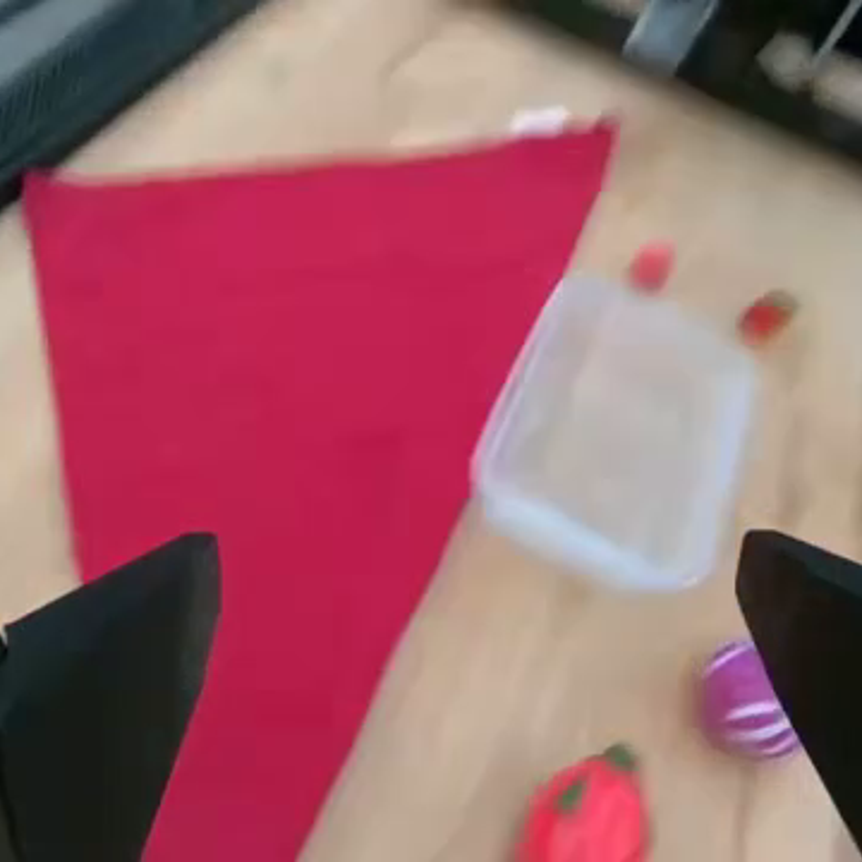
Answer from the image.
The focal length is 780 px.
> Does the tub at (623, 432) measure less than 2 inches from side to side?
No.
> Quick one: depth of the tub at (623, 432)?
It's roughly 0.458 meters from the lens.
